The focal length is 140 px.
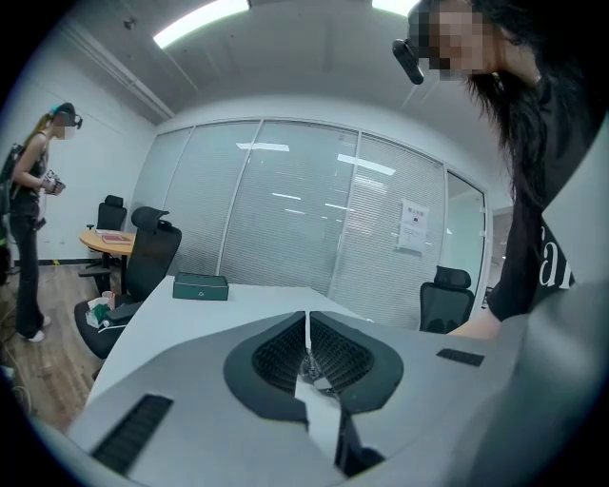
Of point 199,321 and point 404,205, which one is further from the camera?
point 404,205

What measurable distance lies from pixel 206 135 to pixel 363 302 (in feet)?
8.377

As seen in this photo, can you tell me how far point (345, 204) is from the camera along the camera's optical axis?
121.8cm

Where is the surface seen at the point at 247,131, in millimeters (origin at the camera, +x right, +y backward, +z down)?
(-636, -1291, -1229)

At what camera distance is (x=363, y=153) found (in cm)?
121.8

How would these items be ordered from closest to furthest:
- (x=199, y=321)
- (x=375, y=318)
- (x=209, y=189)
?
(x=199, y=321) → (x=375, y=318) → (x=209, y=189)

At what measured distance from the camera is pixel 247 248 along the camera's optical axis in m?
1.254

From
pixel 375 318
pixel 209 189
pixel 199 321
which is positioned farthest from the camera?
pixel 209 189

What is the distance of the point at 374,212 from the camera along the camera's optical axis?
119.8 centimetres

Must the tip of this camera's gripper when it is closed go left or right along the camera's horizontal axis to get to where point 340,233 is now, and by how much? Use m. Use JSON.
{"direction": "right", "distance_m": 0.290}

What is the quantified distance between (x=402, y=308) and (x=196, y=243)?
2156 mm

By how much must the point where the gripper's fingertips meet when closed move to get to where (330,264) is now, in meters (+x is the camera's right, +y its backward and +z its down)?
(0.208, -1.102, 0.137)

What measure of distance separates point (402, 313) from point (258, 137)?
2.301 metres

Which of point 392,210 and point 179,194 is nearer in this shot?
point 392,210

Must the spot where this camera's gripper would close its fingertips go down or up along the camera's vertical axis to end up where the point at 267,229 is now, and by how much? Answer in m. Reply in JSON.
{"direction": "up", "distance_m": 0.170}

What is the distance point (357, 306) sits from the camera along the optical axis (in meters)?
1.180

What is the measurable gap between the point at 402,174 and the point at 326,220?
3.026ft

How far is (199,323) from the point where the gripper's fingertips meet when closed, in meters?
0.496

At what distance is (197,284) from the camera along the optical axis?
0.507 m

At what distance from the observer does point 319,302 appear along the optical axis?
2.782 feet

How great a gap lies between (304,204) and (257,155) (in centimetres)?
72.1

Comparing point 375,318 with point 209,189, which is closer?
point 375,318

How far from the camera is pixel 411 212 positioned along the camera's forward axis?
1.171 meters

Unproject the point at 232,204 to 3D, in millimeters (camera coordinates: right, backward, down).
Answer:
(-698, -1269, -363)

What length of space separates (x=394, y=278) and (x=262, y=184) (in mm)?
1502

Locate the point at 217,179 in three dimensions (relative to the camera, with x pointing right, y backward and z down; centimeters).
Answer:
(-91.5, -128.8, -66.2)

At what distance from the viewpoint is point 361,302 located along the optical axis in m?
1.179
